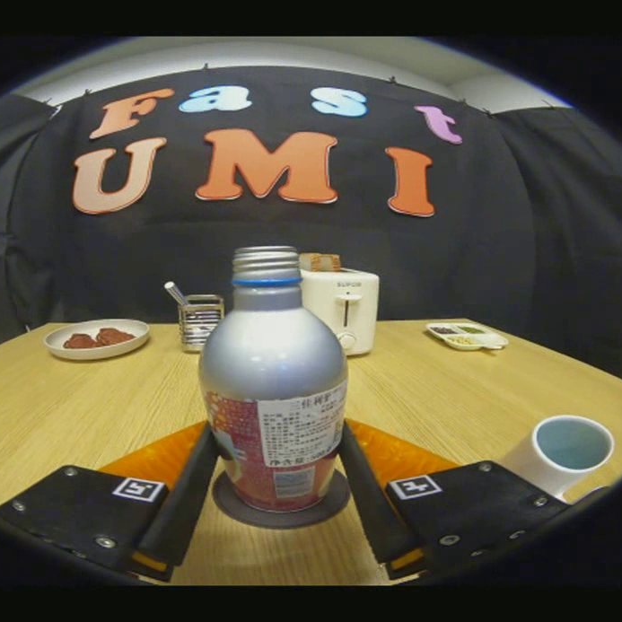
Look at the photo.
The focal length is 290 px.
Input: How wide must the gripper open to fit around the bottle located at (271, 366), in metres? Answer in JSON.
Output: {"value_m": 0.059}
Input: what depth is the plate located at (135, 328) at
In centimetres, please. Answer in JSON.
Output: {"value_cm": 58.7}
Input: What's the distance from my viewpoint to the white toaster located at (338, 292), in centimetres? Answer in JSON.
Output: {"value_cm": 44.6}
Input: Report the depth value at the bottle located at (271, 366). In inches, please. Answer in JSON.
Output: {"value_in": 4.1}
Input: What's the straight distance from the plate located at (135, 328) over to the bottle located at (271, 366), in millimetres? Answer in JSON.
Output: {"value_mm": 562}
